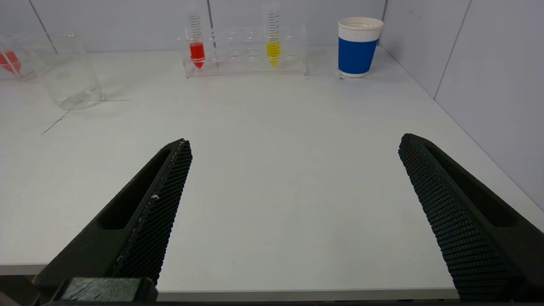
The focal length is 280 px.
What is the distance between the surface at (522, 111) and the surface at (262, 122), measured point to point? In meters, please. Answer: 0.303 meters
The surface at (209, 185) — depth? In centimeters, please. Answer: 30.9 centimeters
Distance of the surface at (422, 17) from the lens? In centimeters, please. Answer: 47.3 centimeters
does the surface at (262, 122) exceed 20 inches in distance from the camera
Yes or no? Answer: No
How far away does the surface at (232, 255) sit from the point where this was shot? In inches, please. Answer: 9.4 inches
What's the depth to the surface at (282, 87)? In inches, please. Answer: 19.6 inches
